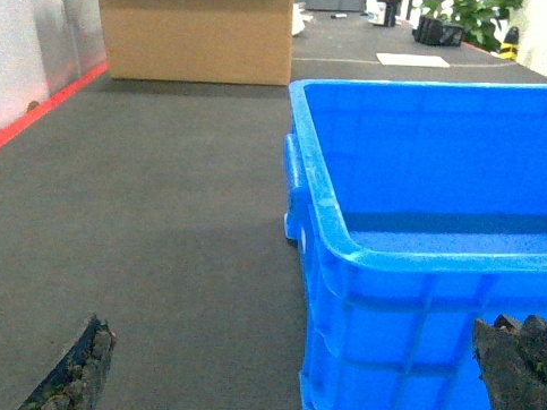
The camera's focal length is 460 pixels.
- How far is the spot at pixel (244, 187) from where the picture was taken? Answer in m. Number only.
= 0.660
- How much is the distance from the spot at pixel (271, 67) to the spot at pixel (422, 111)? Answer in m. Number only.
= 0.696
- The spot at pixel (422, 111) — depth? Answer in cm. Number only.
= 50.8
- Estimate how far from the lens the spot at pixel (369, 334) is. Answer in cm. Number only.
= 24.4
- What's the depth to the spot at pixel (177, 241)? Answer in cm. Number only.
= 52.4
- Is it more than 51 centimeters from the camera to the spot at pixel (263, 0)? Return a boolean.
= true
